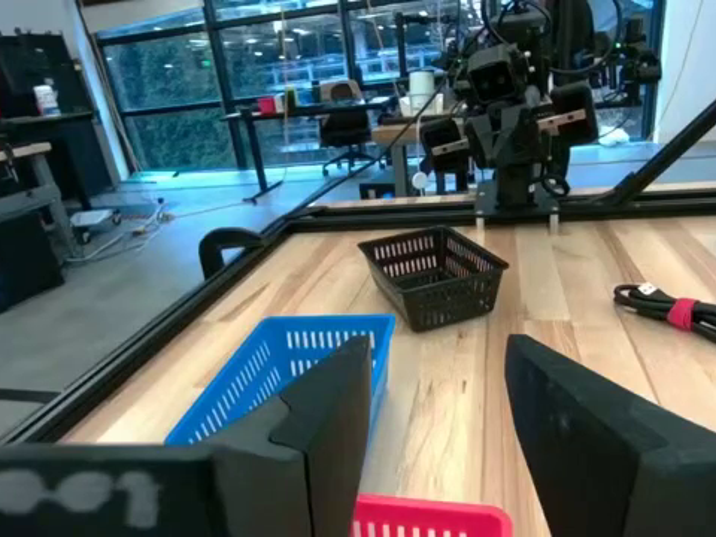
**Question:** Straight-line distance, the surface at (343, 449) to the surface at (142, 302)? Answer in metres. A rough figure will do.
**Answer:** Roughly 2.95 m in a straight line.

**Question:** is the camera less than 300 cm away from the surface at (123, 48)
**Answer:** no

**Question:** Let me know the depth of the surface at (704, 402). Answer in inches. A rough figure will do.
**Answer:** Around 12 in.

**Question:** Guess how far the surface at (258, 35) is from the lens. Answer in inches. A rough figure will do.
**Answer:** About 174 in from the camera.

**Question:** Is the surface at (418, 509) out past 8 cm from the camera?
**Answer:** yes

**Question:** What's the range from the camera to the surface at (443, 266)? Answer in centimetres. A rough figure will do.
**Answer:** The surface at (443, 266) sits about 59 cm away.

